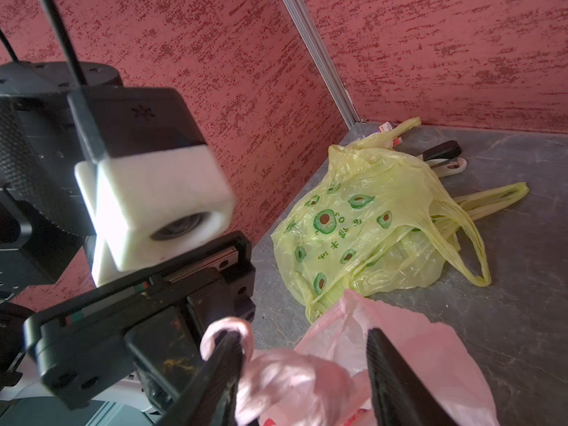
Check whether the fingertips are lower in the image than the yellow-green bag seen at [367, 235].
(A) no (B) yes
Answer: B
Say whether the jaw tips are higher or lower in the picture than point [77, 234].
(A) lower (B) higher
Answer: A
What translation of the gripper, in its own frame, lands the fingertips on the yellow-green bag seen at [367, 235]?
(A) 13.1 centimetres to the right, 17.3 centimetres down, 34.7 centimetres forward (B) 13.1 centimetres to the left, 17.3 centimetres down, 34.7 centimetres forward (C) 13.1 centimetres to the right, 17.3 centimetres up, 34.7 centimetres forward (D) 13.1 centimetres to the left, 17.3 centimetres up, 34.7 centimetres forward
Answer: A
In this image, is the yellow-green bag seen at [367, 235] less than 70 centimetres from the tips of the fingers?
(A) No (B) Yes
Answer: B
